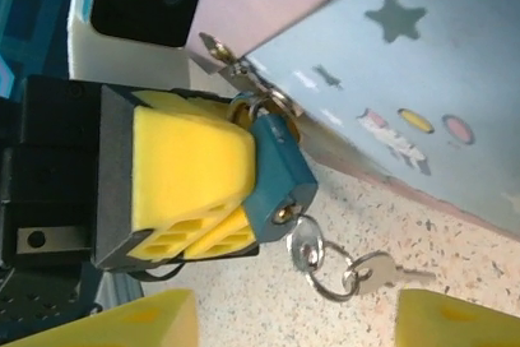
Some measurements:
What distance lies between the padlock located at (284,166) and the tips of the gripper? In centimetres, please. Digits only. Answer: 4.0
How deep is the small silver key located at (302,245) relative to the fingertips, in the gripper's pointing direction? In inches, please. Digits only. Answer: 1.2
